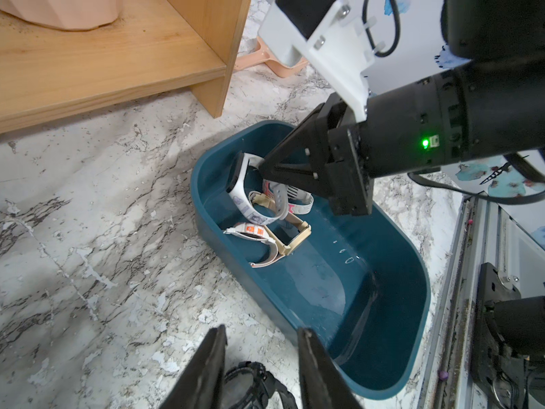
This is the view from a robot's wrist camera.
So which is further, the spot at column 37, row 207 or the spot at column 490, row 204? Use a full sentence.
=> Of the spot at column 37, row 207 and the spot at column 490, row 204, the one with the larger depth is the spot at column 490, row 204.
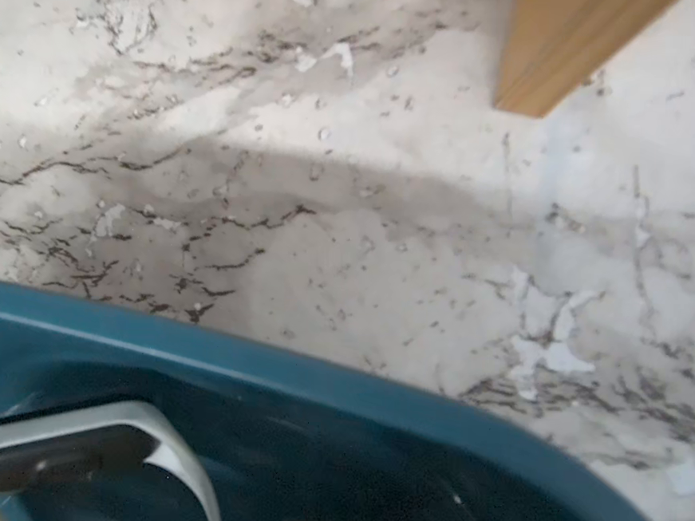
So which is further, the spot at column 131, row 480 or the spot at column 557, row 485? Use a full sentence.
=> Of the spot at column 131, row 480 and the spot at column 557, row 485, the one with the larger depth is the spot at column 131, row 480.
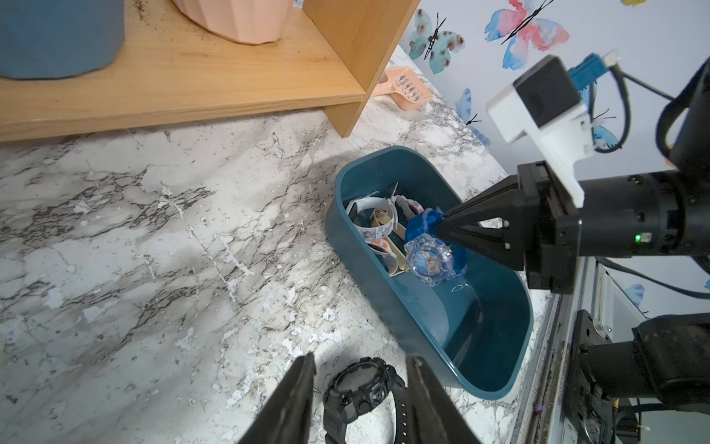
So which is further, the spot at column 138, row 232 or the spot at column 479, row 268? Use a full sentence.
=> Of the spot at column 138, row 232 and the spot at column 479, row 268, the one with the larger depth is the spot at column 479, row 268.
